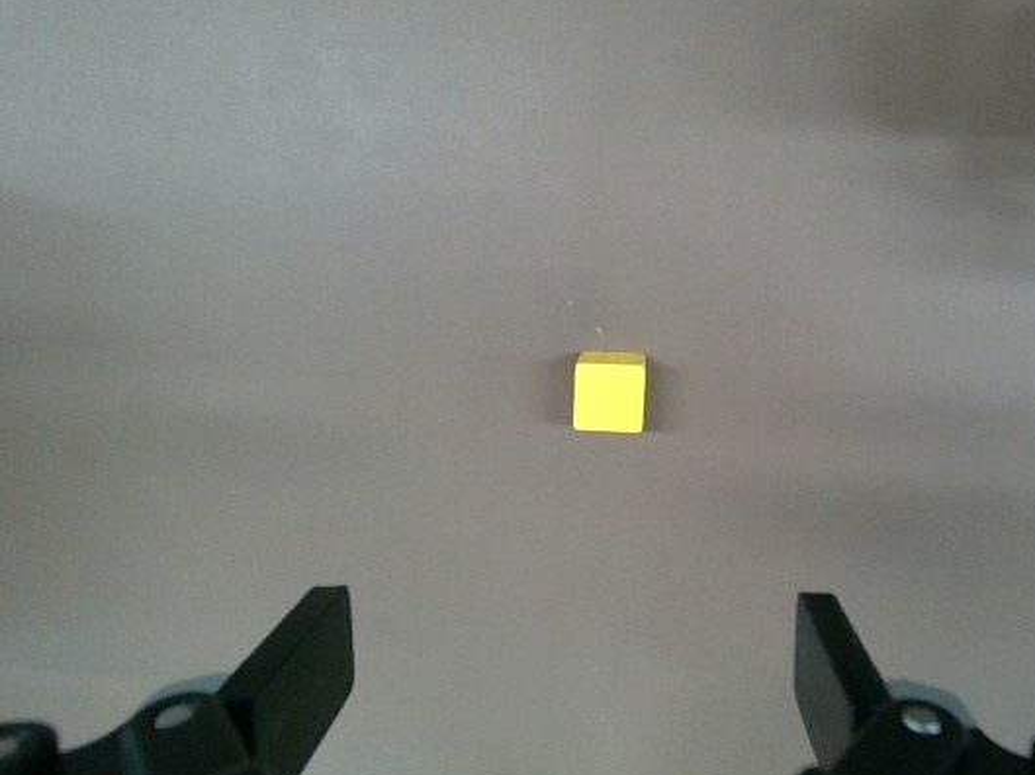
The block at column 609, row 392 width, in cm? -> 5
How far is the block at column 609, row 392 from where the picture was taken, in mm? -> 530
